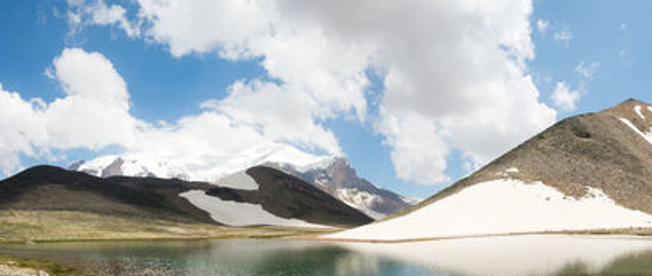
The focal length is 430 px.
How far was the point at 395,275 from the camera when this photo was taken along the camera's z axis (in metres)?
60.4

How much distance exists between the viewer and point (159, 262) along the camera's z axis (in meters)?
75.4

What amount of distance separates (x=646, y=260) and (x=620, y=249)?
18510mm

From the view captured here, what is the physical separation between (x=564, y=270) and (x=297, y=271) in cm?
3432

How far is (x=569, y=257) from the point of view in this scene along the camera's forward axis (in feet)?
234

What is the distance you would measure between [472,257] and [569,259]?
13956 mm

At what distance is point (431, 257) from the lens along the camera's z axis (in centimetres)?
7967

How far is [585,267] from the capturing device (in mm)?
60035

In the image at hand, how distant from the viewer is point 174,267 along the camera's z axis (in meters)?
68.2

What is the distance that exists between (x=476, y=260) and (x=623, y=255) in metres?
21.7

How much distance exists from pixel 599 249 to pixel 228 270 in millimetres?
65764

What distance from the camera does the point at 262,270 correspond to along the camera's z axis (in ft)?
212

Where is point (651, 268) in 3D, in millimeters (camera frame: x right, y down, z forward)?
(38705, 15862, 56625)

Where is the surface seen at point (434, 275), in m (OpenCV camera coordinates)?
(13.86, 18.14, 58.83)

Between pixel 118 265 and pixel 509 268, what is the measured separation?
195 ft

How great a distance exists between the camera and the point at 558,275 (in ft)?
176

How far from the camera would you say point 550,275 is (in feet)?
177

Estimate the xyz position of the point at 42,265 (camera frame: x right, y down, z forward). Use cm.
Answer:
(-4435, 2013, 6384)
